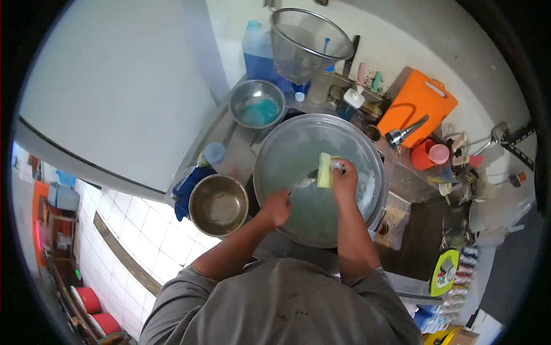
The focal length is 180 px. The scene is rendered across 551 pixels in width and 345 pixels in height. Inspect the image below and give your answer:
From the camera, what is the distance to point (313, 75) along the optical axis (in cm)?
61.2

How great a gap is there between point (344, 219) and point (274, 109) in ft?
1.563

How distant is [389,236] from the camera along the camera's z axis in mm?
864

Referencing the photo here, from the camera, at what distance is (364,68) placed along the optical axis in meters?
0.520

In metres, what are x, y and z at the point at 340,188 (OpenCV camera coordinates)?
(0.159, 0.038, 0.446)

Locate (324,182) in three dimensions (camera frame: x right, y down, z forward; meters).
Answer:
(0.124, 0.026, 0.491)

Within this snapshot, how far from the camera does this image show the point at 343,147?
0.664 meters

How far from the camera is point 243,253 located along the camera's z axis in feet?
1.175

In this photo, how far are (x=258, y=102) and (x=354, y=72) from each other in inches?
16.14

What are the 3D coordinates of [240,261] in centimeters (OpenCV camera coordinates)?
(-8.9, 19.4, 34.5)

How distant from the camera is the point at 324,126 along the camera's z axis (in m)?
0.663

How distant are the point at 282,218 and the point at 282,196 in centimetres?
7.4

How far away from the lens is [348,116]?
2.241ft

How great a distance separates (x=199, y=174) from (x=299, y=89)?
1.721 ft

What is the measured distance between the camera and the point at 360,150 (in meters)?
0.642

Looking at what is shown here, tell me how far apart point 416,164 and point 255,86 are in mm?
773

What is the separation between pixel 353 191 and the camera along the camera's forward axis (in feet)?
1.455

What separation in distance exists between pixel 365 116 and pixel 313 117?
246 millimetres
